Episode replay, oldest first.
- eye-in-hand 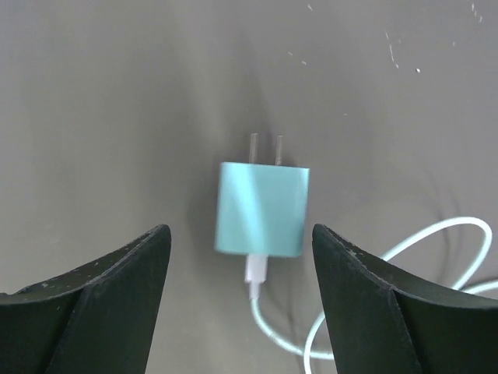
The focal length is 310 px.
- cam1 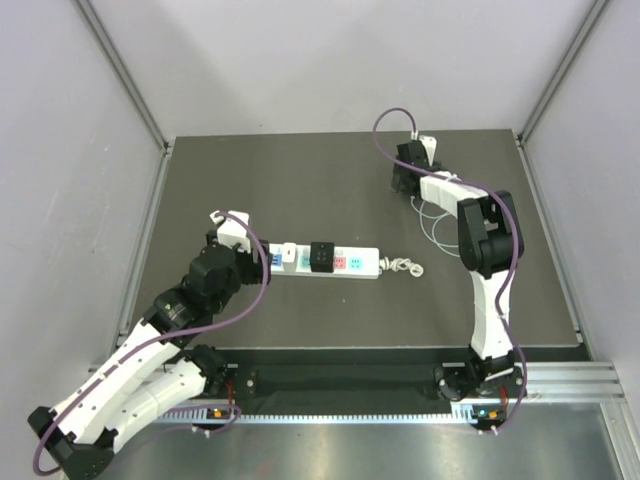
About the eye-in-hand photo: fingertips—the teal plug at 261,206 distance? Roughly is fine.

20 millimeters

